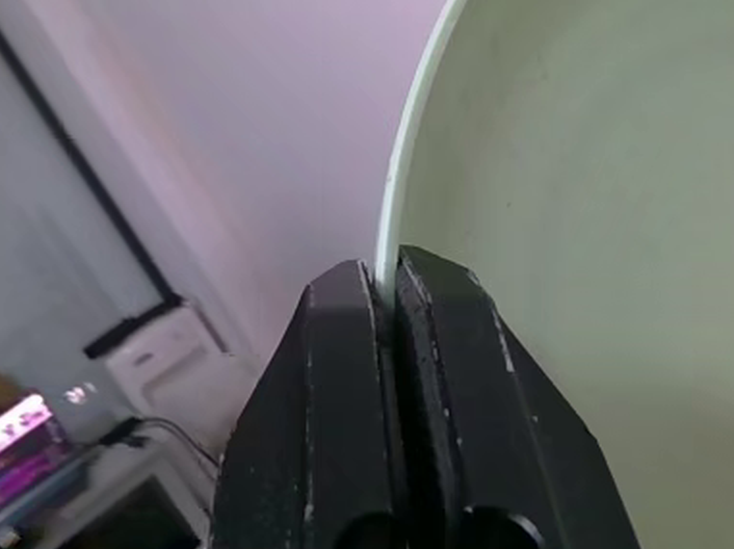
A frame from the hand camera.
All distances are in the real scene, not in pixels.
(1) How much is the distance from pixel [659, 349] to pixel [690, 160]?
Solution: About 3.3 centimetres
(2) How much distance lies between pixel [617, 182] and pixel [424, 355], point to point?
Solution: About 7.0 centimetres
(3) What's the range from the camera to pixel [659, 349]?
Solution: About 13.0 centimetres
